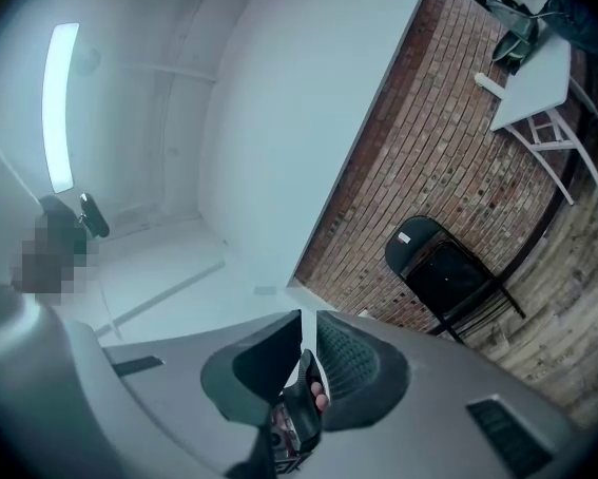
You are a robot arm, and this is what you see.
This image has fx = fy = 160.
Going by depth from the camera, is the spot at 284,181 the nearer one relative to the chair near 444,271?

No

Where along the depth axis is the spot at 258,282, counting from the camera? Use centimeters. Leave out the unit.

156.7

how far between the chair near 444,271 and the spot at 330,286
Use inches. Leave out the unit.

36.8

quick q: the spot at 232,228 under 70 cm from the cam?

No

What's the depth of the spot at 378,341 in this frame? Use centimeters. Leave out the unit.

7.3

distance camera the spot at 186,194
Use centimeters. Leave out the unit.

175.9

